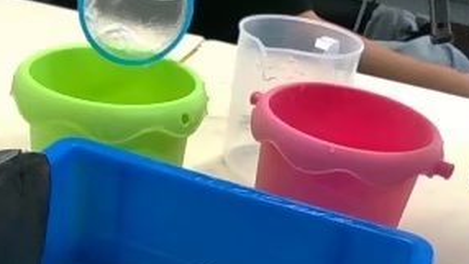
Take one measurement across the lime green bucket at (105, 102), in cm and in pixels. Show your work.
Physical size ~ 11.8 cm
Edge pixels: (13, 93), (204, 113)
Apparent size = sqrt((204 - 13)**2 + (113 - 93)**2) = 192 px
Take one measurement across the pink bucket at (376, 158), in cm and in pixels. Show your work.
Physical size ~ 11.6 cm
Edge pixels: (251, 124), (446, 177)
Apparent size = sqrt((446 - 251)**2 + (177 - 124)**2) = 202 px
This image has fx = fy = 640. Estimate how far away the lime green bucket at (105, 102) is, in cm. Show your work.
Distance from the camera = focal length * physical size / apparent size = 640 * 11.8 / 192 = 39.3 cm
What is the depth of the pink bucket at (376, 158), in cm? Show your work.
Distance from the camera = focal length * physical size / apparent size = 640 * 11.6 / 202 = 36.8 cm
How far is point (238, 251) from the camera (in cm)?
32.8
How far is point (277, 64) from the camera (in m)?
0.44
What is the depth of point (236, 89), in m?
0.49
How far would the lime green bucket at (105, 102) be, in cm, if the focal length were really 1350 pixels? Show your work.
Distance from the camera = focal length * physical size / apparent size = 1350 * 11.8 / 192 = 83.0 cm
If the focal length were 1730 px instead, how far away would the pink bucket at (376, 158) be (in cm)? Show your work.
Distance from the camera = focal length * physical size / apparent size = 1730 * 11.6 / 202 = 99.3 cm
